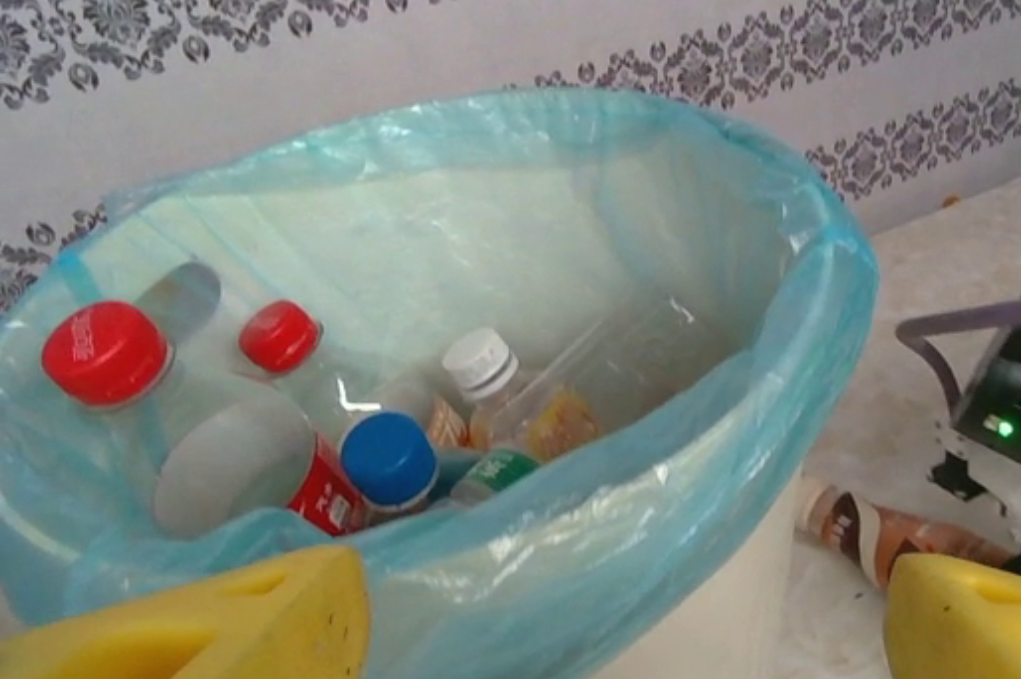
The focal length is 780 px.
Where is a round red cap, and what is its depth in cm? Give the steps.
Pixel: (106, 352)
Endpoints: (69, 318), (142, 391)
Apparent size = sqrt((142 - 69)^2 + (391 - 318)^2) = 103 px
Physical size: about 3.1 cm
Distance from the camera = focal length * physical size / apparent size = 780 * 3.1 / 103 = 23.5 cm
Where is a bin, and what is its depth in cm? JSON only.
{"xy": [583, 624], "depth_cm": 16.3}
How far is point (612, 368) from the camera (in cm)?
39.0
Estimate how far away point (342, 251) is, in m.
0.368
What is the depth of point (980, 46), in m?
0.737
